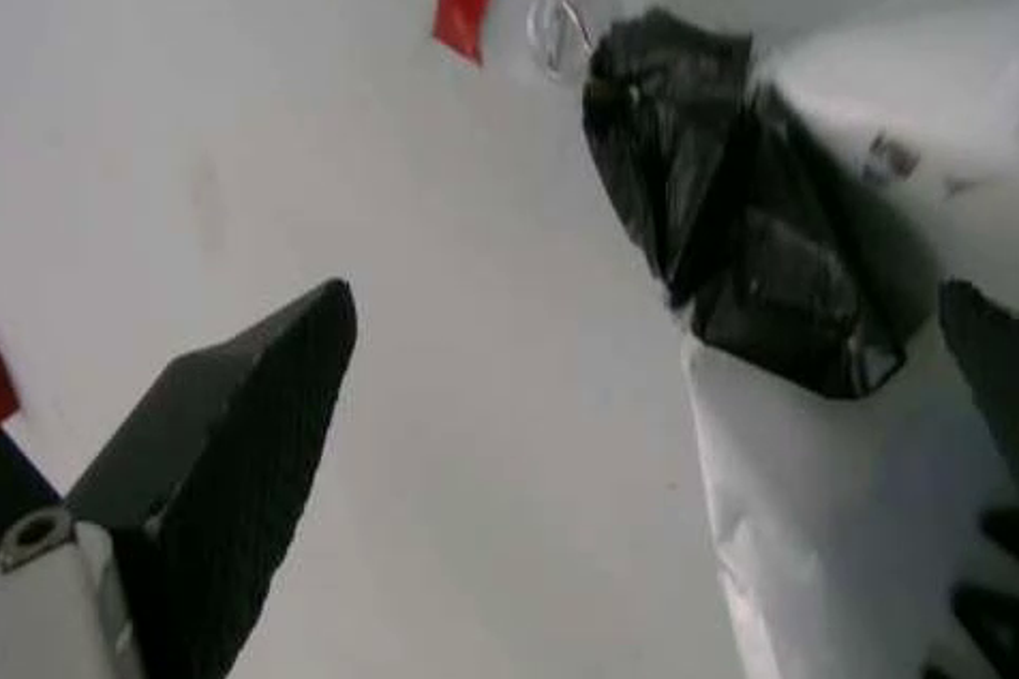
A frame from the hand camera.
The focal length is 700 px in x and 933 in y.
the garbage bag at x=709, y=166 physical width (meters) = 0.060
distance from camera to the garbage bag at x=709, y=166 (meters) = 0.204
